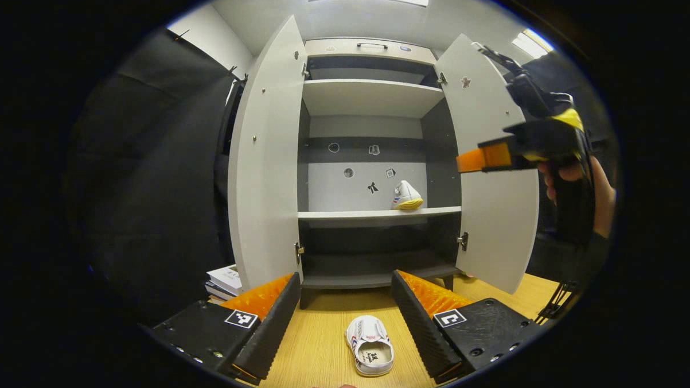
The point at (330,285) — depth?

Roughly 39.6 cm.

Give me the depth of the point at (310,101).

Roughly 57.4 cm.

How far does the point at (330,285) sit from the point at (310,101)?

Roughly 65.9 cm.

Please tell me the depth of the point at (369,116) as seen from the camera.

Roughly 69.4 cm.

